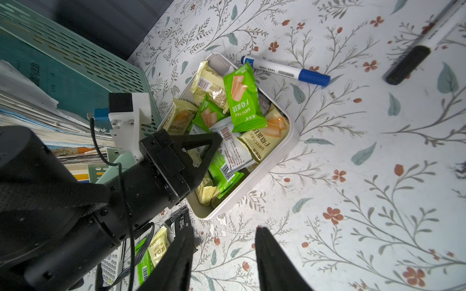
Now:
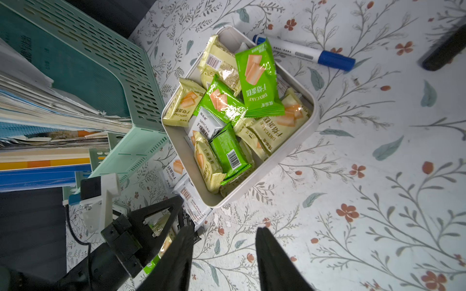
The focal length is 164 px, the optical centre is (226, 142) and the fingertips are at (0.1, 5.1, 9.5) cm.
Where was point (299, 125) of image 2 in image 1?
[283, 135]
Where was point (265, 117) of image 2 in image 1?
[253, 129]
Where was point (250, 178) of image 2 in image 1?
[241, 185]
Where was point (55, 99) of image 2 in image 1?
[60, 118]
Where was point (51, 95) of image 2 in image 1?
[56, 115]
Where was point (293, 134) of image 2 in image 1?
[278, 144]
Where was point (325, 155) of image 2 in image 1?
[310, 162]
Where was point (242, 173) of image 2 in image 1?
[235, 182]
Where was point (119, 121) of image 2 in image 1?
[118, 137]
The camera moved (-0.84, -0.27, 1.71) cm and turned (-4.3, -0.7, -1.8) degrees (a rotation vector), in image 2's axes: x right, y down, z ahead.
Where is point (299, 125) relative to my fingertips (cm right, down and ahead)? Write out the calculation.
Same point in image 1: (283, 135)
Lens distortion: small
Corrected for the turn = (283, 135) rotated by (4.3, 0.7, 1.8) degrees = (286, 124)
Shift in x = 286 - 299 = -13 px
Pixels from centre = 286 - 226 = 60 px
Depth = (focal length * move right - pixels from centre * move ahead) / shift = (164 * (-0.84) - 60 * 1.71) / (-13) = (-137.76 - 102.6) / (-13) = -240.36 / (-13) = 18.5 cm
Right of the camera = (x - centre x) * depth / focal length = (299 - 226) * 18.5 / 164 = 8.2 cm
Down from the camera = (y - centre y) * depth / focal length = (125 - 142) * 18.5 / 164 = -1.9 cm
Offset = (right, down, depth) - fingertips = (8.2, -1.9, 18.5) - (0.1, 5.1, 9.5) = (8.1, -7.0, 9.0) cm
If I closed now, would that point be between the fingertips? no
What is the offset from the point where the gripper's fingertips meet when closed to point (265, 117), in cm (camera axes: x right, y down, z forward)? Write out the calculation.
Same point in image 1: (253, 129)
Lens distortion: small
Corrected for the turn = (253, 129) rotated by (4.3, 0.7, 1.8) degrees = (256, 117)
Shift in x = 256 - 265 = -9 px, too small to triangulate
Estimated depth ≈ 20.6 cm
Right of the camera ≈ 5.0 cm
Down from the camera ≈ -2.9 cm
Offset = (right, down, depth) - fingertips = (5.0, -2.9, 20.6) - (0.1, 5.1, 9.5) = (4.9, -8.0, 11.1) cm
If I closed now, would that point be between the fingertips? no
